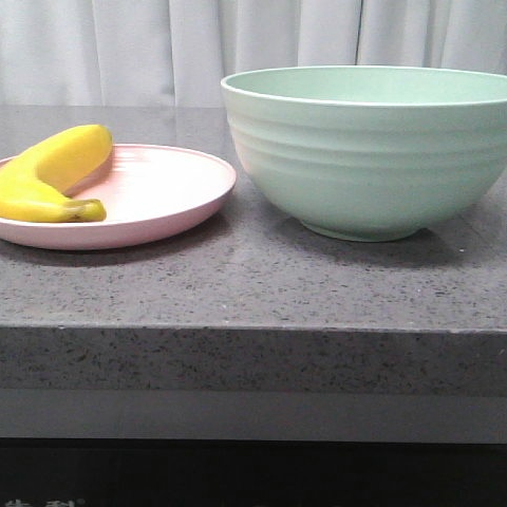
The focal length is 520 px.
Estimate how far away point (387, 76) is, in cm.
42.6
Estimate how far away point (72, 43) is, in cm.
82.1
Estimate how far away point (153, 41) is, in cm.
80.1
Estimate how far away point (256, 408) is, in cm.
29.5
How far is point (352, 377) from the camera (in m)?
0.262
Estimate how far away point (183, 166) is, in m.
0.458
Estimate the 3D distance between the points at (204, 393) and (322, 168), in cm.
14.1
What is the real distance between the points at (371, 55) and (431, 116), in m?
0.605
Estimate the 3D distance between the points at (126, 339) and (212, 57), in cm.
64.9
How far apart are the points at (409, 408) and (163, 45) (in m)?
0.692
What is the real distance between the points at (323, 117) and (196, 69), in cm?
59.7
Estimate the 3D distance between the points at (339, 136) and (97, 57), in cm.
66.0
